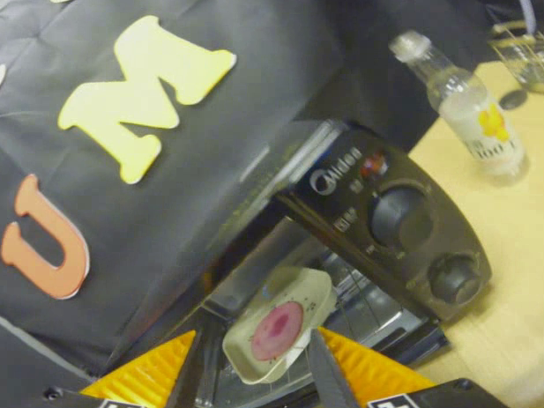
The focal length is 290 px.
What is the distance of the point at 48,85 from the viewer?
1.435ft

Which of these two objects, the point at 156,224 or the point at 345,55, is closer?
the point at 345,55

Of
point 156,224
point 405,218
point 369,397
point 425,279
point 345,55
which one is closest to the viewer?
point 369,397

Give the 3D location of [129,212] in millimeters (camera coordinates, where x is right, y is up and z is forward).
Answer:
(-282, -17, 512)

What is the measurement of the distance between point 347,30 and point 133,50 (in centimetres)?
41.3

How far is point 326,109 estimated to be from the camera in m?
0.48

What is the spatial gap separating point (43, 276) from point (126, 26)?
27.38 inches

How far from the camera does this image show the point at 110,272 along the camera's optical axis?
20.78 inches

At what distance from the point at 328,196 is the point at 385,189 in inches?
1.26

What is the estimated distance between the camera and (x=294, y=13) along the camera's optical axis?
0.42 meters

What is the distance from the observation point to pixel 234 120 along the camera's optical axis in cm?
48.1

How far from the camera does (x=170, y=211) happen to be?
0.52 meters

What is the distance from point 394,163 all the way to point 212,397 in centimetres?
34.5

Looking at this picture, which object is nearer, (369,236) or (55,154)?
(369,236)

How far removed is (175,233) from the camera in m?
0.52

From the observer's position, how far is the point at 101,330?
540mm

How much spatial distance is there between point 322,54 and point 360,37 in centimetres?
9.2

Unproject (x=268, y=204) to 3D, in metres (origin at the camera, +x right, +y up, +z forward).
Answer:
(-0.002, 0.000, 0.144)

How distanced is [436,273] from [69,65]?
0.73 meters

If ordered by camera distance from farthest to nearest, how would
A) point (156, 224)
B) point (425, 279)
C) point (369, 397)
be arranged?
point (156, 224) > point (425, 279) > point (369, 397)

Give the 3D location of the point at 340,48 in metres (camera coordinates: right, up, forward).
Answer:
(0.132, 0.327, 0.439)

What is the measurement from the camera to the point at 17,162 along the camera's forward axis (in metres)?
0.47

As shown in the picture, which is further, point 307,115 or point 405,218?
point 307,115
